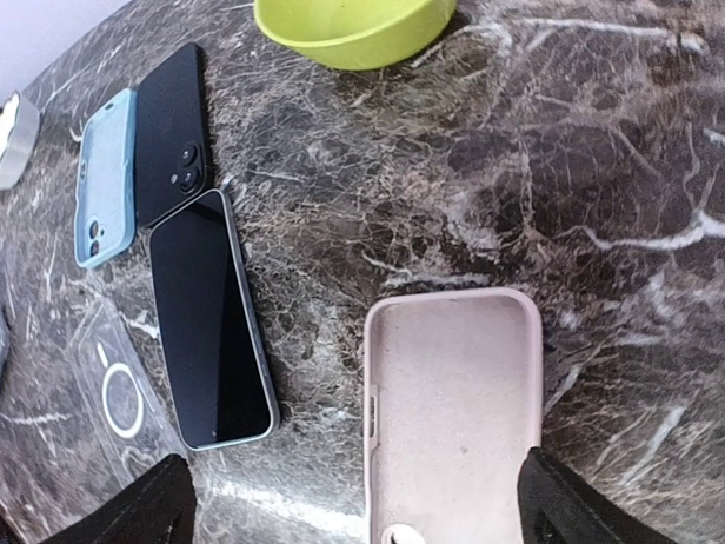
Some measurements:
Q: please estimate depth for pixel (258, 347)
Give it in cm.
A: Approx. 20.1 cm.
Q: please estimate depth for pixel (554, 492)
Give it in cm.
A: Approx. 7.7 cm.
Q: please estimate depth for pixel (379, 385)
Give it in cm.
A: Approx. 17.9 cm.
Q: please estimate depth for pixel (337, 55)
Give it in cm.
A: Approx. 17.0 cm.
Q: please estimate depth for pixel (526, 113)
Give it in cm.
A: Approx. 17.1 cm.
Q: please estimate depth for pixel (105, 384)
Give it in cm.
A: Approx. 25.8 cm.
